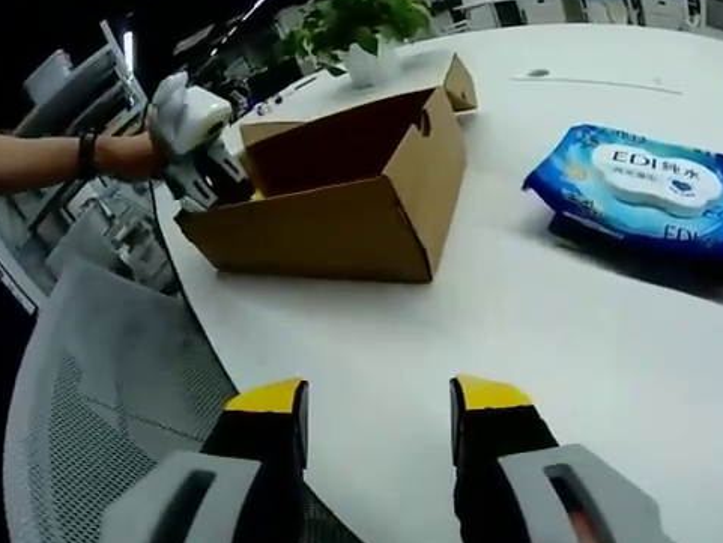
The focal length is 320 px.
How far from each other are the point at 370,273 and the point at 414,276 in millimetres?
36

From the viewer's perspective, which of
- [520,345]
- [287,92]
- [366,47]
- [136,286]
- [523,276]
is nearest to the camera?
[520,345]

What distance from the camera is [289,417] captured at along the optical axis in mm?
85

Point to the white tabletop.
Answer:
(570, 324)

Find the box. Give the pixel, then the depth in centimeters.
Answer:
(346, 196), 18.8 centimeters

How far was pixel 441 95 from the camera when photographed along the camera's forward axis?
241 mm

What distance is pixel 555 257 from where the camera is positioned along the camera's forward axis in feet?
0.612

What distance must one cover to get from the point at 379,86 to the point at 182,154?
0.586 meters

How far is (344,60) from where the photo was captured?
0.671m

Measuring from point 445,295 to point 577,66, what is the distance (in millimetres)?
496

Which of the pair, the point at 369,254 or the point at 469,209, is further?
the point at 469,209

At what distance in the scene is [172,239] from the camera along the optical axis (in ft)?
1.921

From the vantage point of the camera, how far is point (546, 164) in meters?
0.182

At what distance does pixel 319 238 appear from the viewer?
9.20 inches

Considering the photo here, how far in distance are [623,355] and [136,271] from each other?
2027mm

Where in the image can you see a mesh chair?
(105, 399)

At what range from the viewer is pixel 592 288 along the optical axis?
0.522 feet

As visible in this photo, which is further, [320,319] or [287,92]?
[287,92]

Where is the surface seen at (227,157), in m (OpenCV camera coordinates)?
(-0.158, -0.130, 0.330)

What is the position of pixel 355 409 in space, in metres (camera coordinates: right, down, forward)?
(-0.004, 0.086, 0.183)
